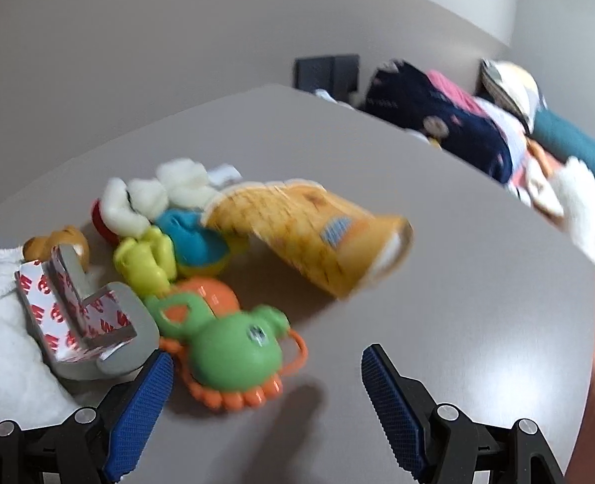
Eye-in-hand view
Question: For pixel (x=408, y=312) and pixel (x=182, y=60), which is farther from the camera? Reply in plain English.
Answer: Pixel (x=182, y=60), by depth.

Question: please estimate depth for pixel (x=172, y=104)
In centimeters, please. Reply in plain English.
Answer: Depth: 33.6cm.

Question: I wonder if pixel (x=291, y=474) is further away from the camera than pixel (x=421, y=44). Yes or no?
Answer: No

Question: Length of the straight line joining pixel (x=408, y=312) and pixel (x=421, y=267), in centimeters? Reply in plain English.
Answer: They're about 3.7cm apart.

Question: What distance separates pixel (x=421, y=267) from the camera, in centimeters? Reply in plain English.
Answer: I'd say 18.4cm.

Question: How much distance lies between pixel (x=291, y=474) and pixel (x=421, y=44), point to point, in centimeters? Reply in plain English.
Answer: Just about 94.1cm.

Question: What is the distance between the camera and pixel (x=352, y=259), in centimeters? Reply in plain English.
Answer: It's 12.6cm away.

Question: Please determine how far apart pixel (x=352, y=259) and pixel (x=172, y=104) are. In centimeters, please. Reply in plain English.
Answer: Roughly 32.9cm in a straight line.

